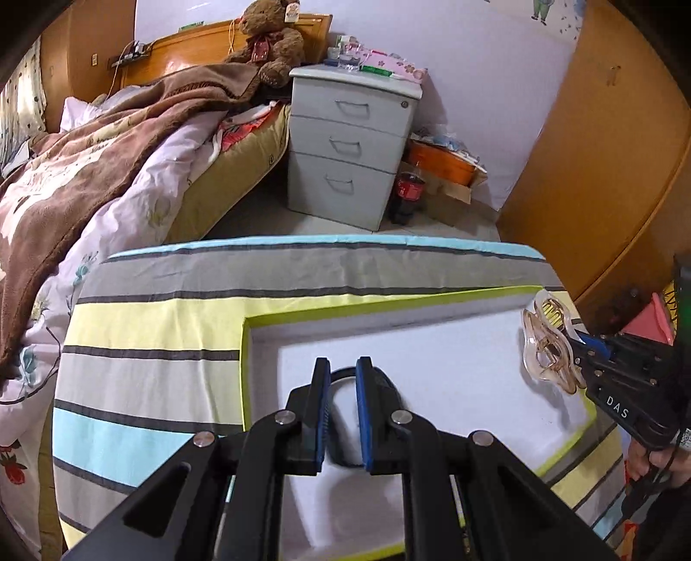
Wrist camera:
Prompt: Give the 3D distance separating the surface at (278, 155) and the surface at (531, 114). (in centimeters) A rough figure will do.
Response: About 115 centimetres

Prompt: quick check: the surface at (169, 450) or the surface at (278, 155) closer to cam?
Response: The surface at (169, 450)

Prompt: what is distance of the surface at (138, 288) to the camera
(in centimeters) A rough figure will do.
Response: About 18 centimetres

